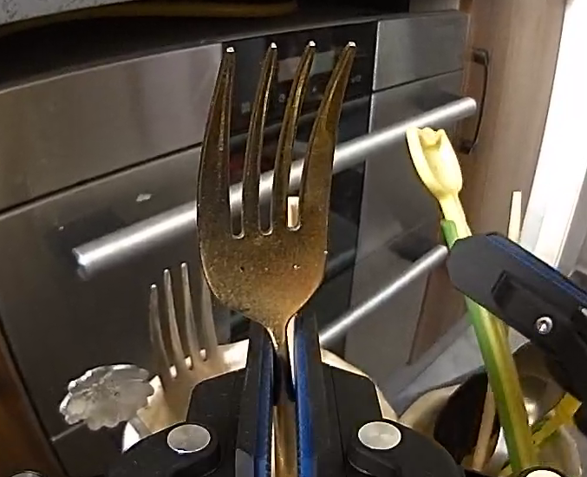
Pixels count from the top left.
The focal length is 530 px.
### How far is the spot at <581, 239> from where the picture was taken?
around 125.7 centimeters

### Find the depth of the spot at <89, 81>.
around 30.5 centimeters

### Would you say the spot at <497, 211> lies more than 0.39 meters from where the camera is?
yes

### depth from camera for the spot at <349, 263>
around 62.6 centimeters

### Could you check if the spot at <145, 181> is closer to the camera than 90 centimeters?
yes

